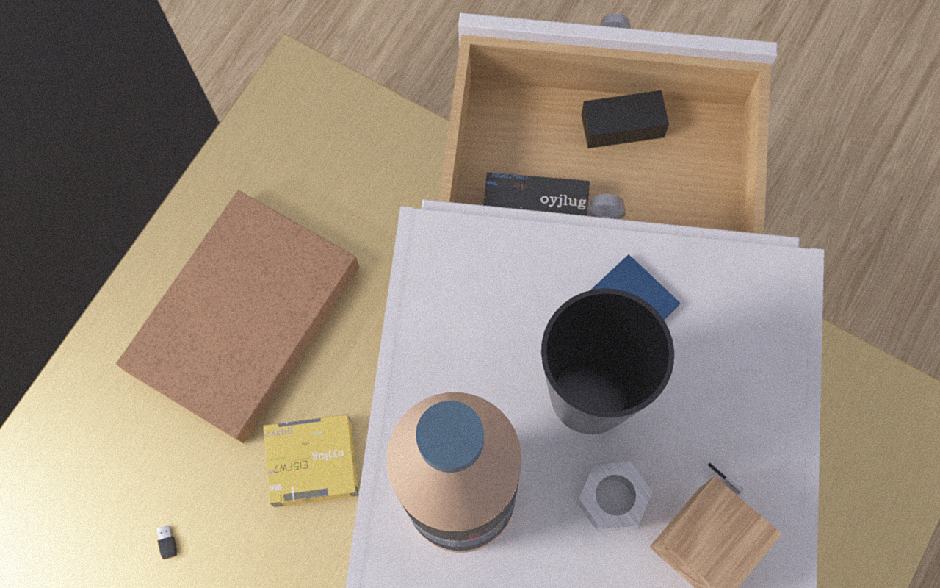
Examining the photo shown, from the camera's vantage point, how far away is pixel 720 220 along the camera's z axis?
36.67 inches

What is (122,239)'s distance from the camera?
170.8 cm

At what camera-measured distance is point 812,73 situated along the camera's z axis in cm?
231.1

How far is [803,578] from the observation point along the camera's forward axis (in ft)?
2.222

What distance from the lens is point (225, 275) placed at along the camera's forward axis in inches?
46.32

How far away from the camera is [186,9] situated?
2.380 meters

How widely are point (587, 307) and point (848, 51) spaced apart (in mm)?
1905

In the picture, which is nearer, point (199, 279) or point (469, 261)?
point (469, 261)

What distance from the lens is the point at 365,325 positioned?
3.917 feet

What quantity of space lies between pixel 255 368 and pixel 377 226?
0.680ft

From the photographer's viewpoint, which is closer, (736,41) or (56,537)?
(736,41)

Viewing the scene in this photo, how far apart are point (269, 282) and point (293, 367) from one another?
92 mm

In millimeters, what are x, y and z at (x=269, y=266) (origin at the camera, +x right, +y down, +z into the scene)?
(-210, -29, 1179)

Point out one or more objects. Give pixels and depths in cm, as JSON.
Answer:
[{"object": "block", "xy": [624, 119], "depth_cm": 93.2}, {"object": "cup", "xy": [605, 359], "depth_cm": 71.1}]

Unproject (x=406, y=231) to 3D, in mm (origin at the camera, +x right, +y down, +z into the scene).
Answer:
(-42, -41, 749)

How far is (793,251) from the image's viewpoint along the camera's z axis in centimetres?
74.1

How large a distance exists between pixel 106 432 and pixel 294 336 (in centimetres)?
22.0

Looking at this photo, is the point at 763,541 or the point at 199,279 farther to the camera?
the point at 199,279
